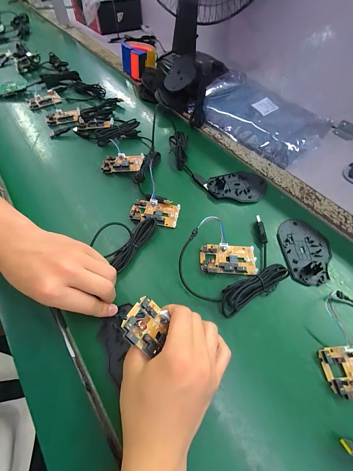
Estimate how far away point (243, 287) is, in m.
0.256
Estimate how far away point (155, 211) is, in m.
0.327
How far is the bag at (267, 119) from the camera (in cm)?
46.8
